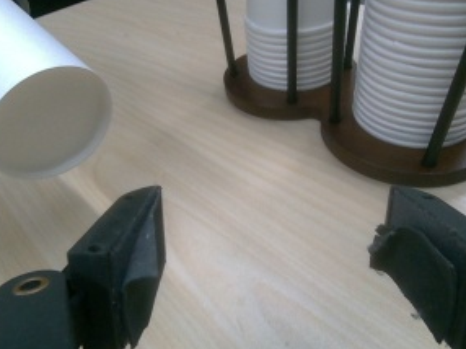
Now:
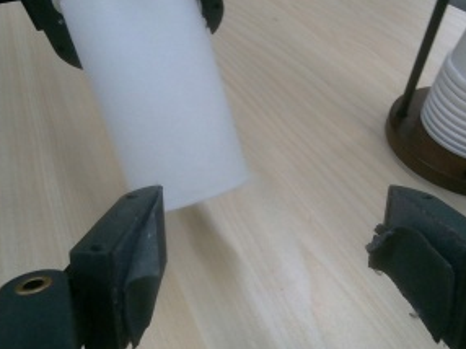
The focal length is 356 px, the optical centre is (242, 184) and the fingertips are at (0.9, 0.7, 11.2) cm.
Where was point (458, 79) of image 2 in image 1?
[253, 27]
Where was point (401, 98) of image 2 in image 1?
[228, 61]
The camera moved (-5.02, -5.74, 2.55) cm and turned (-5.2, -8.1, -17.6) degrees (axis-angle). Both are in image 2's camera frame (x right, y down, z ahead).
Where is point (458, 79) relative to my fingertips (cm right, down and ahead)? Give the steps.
Same point in image 1: (253, 27)
Lens distortion: small
Corrected for the turn = (253, 27) rotated by (5.2, 8.1, 17.6) degrees = (361, 2)
Disparity in x = 361 − 458 = -97 px
Pixels from centre = 361 − 242 = 119 px
Depth = (focal length × move right − pixels from centre × move ahead) / disparity = (356 × (-5.02) − 119 × 2.55) / (-97) = (-1787.12 − 303.45) / (-97) = -2090.57 / (-97) = 21.6 cm
Right of the camera ≈ 13.3 cm
Down from the camera ≈ -6.4 cm
From the fingertips = (right, down, depth) − fingertips = (13.3, -6.4, 21.6) − (0.9, 0.7, 11.2) = (12.4, -7.1, 10.4) cm
Between the fingers? no
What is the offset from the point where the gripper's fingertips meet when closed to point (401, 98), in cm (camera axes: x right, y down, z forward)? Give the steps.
Same point in image 1: (228, 61)
Lens distortion: small
Corrected for the turn = (228, 61) rotated by (5.2, 8.1, 17.6) degrees = (323, 32)
Disparity in x = 323 − 401 = -78 px
Pixels from centre = 323 − 242 = 81 px
Depth = (focal length × move right − pixels from centre × move ahead) / disparity = (356 × (-5.02) − 81 × 2.55) / (-78) = (-1787.12 − 206.55) / (-78) = -1993.67 / (-78) = 25.6 cm
Right of the camera = (x − centre x) × depth / focal length = (401 − 242) × 25.6 / 356 = 11.4 cm
Down from the camera = (y − centre y) × depth / focal length = (98 − 184) × 25.6 / 356 = -6.2 cm
From the fingertips = (right, down, depth) − fingertips = (11.4, -6.2, 25.6) − (0.9, 0.7, 11.2) = (10.5, -6.9, 14.4) cm
Between the fingers? no
